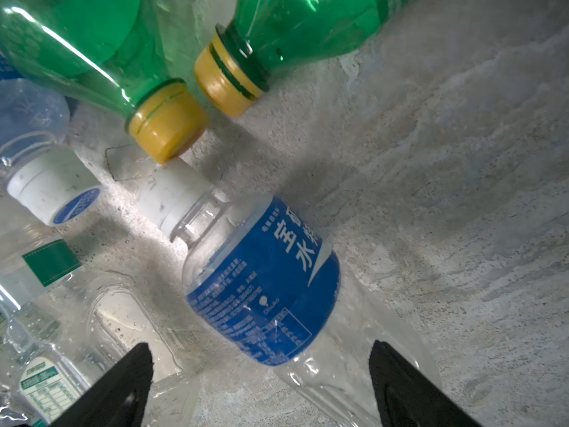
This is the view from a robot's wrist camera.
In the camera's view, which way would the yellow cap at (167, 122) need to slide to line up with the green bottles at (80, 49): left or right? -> left
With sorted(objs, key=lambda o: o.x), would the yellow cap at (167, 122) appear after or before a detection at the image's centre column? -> before
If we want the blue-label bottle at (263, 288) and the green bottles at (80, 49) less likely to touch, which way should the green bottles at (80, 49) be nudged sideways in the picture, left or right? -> left
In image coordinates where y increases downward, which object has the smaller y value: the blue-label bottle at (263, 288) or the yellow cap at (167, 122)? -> the yellow cap
